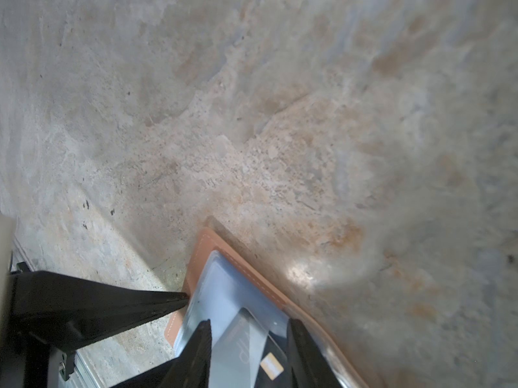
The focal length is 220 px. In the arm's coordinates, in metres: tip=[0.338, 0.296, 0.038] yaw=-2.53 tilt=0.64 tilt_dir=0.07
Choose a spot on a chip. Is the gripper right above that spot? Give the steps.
Chip: at (271, 368)
Going straight down, the gripper lands at: (272, 306)
Offset right in the picture: about 0.002 m
Offset up in the picture: about -0.029 m
Picture right, in the arm's axes = (cos(yaw), sin(yaw)) = (cos(-2.53), sin(-2.53)) = (-0.819, -0.574)
Picture up, in the arm's axes = (-sin(yaw), cos(yaw)) = (0.574, -0.819)
Move = offset right * picture right + offset up * picture up = 0.002 * (-0.819, -0.574) + (-0.029) * (0.574, -0.819) = (-0.018, 0.023) m
Goal = tip + move = (0.338, 0.296) + (-0.018, 0.023) = (0.320, 0.319) m
Distance to move = sqrt((-0.018)^2 + 0.023^2) = 0.029 m
Lined up (within 0.02 m)? 0.029 >= 0.02, so no
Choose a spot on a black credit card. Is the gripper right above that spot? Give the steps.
Black credit card: at (280, 349)
Going straight down, the gripper lands at: (272, 306)
Offset right in the picture: about 0.006 m
Offset up in the picture: about -0.018 m
Picture right, in the arm's axes = (cos(yaw), sin(yaw)) = (cos(-2.53), sin(-2.53)) = (-0.819, -0.574)
Picture up, in the arm's axes = (-sin(yaw), cos(yaw)) = (0.574, -0.819)
Move = offset right * picture right + offset up * picture up = 0.006 * (-0.819, -0.574) + (-0.018) * (0.574, -0.819) = (-0.015, 0.011) m
Goal = tip + move = (0.338, 0.296) + (-0.015, 0.011) = (0.323, 0.307) m
Distance to move = sqrt((-0.015)^2 + 0.011^2) = 0.019 m
Lined up (within 0.02 m)? 0.019 < 0.02, so yes
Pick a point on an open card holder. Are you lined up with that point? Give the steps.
Open card holder: at (205, 245)
Going straight down, the gripper lands at: (272, 306)
Offset right in the picture: about -0.049 m
Offset up in the picture: about 0.020 m
Picture right, in the arm's axes = (cos(yaw), sin(yaw)) = (cos(-2.53), sin(-2.53)) = (-0.819, -0.574)
Picture up, in the arm's axes = (-sin(yaw), cos(yaw)) = (0.574, -0.819)
Move = offset right * picture right + offset up * picture up = -0.049 * (-0.819, -0.574) + 0.020 * (0.574, -0.819) = (0.052, 0.012) m
Goal = tip + move = (0.338, 0.296) + (0.052, 0.012) = (0.390, 0.308) m
Distance to move = sqrt(0.052^2 + 0.012^2) = 0.053 m
Lined up (within 0.02 m)? 0.053 >= 0.02, so no
